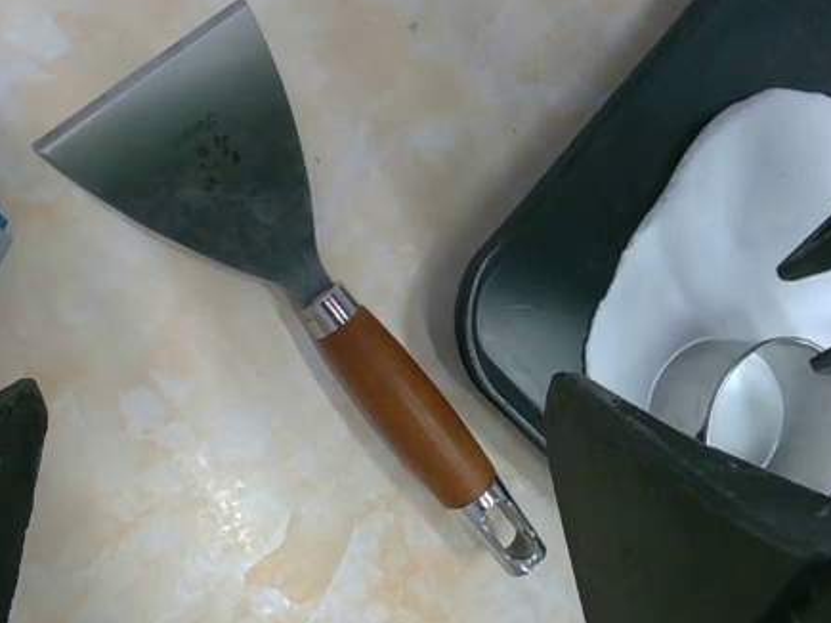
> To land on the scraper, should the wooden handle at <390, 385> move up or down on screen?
up
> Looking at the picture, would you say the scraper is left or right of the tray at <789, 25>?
left
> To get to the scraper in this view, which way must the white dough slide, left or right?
left
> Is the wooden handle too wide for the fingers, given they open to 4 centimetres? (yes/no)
no
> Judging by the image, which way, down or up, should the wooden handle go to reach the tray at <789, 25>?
up
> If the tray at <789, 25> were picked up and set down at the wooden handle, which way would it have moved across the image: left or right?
left
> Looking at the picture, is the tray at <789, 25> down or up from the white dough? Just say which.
up
